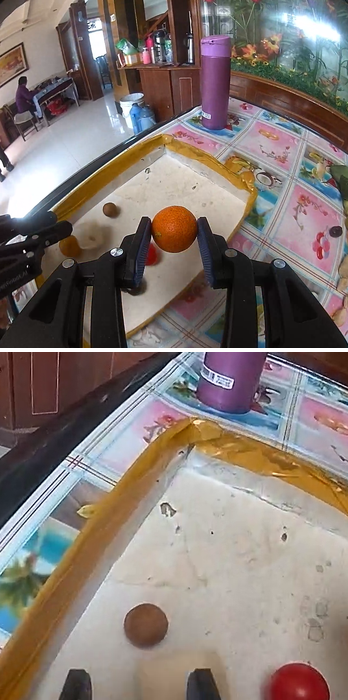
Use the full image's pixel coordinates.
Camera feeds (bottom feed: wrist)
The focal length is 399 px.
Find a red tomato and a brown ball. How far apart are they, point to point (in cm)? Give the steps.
Red tomato: at (297, 693), depth ≈ 17.2 cm
Brown ball: at (145, 625), depth ≈ 19.0 cm
Offset in the image plane ≈ 7.8 cm
Depth offset = 19.0 - 17.2 = 1.8 cm
Distance = √(offset in the image plane² + depth offset²) = √(7.8² + 1.8²) = 8.0 cm
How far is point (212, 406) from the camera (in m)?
0.381
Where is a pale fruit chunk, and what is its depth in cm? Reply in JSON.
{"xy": [163, 693], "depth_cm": 18.6}
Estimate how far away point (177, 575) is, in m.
0.232
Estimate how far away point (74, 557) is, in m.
0.176
